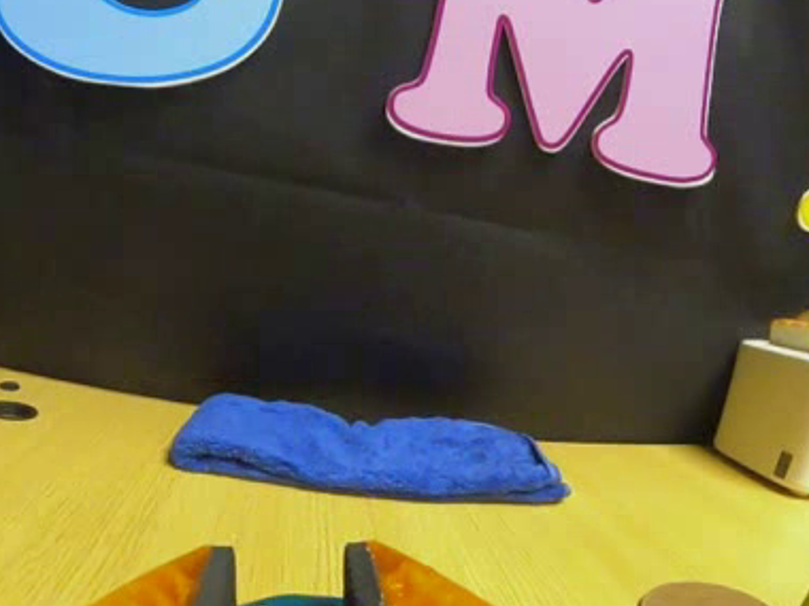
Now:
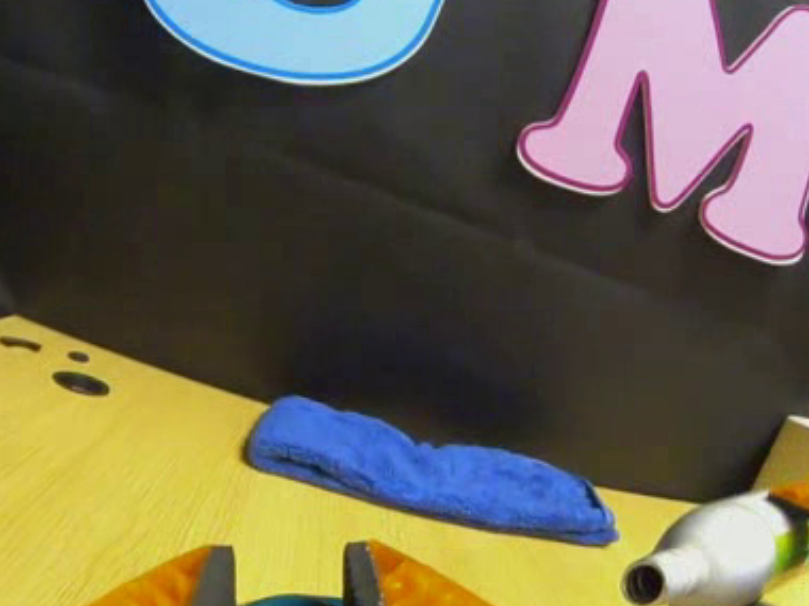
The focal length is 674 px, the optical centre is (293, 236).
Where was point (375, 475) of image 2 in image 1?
[301, 460]
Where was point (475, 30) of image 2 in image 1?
[327, 4]
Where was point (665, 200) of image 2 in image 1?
[552, 140]
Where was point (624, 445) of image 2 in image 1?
[570, 395]
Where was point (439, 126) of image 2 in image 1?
[308, 104]
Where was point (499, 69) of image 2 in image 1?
[357, 38]
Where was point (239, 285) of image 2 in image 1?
[145, 292]
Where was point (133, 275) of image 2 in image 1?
[44, 298]
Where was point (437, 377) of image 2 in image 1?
[359, 353]
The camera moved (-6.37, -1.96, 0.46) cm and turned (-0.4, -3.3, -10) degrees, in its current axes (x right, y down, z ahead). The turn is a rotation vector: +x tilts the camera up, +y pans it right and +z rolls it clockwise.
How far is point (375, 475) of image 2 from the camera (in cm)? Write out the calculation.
Same point in image 1: (301, 460)
Lens distortion: too large to triangulate
Depth by eye ≈ 52.8 cm
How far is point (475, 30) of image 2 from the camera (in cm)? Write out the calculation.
Same point in image 1: (327, 4)
Lens distortion: too large to triangulate
Depth by eye ≈ 58.3 cm
